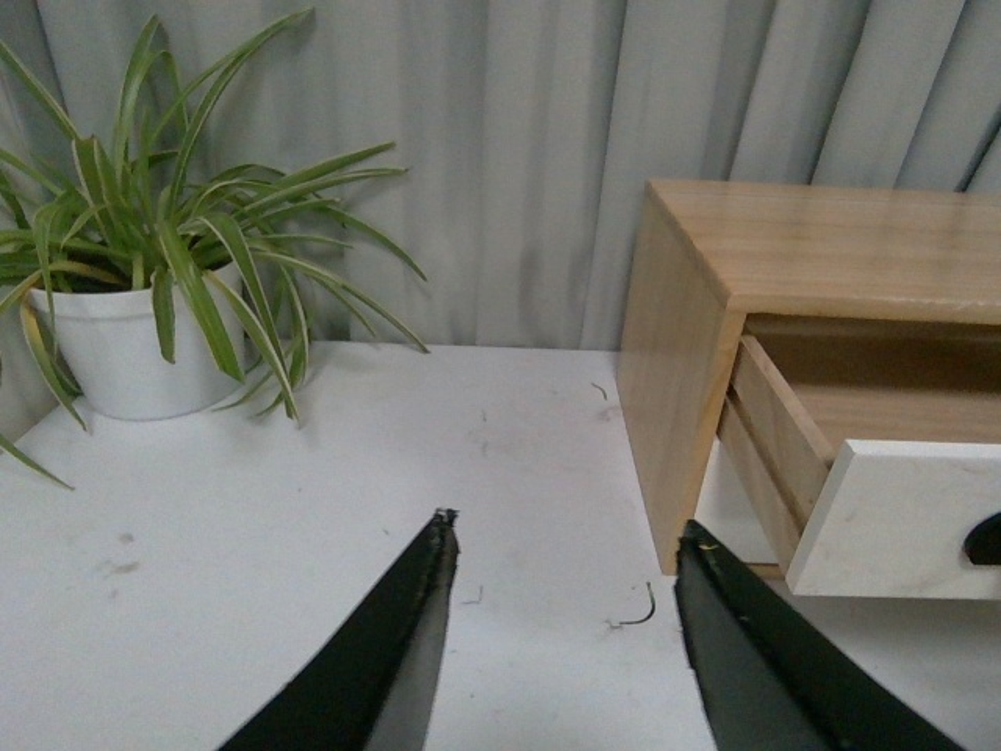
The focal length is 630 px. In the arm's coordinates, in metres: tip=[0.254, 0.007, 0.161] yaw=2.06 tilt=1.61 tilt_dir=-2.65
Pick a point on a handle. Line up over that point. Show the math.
Handle: at (981, 546)
Where the gripper would land: below the image
Offset right in the image ≈ 0.187 m
Offset up in the image ≈ 0.109 m
Image right, in the arm's axes = (cos(yaw), sin(yaw)) = (cos(2.06), sin(2.06)) = (-0.470, 0.883)
Image up, in the arm's axes = (-sin(yaw), cos(yaw)) = (-0.883, -0.470)
Move = offset right × image right + offset up × image up = 0.187 × (-0.470, 0.883) + 0.109 × (-0.883, -0.470) = (-0.184, 0.114) m
Goal = tip + move = (0.254, 0.007) + (-0.184, 0.114) = (0.070, 0.121) m
Length of the move = √((-0.184)² + 0.114²) = 0.216 m
Lined up before the move (within 0.02 m)? 0.216 ≥ 0.02, so no
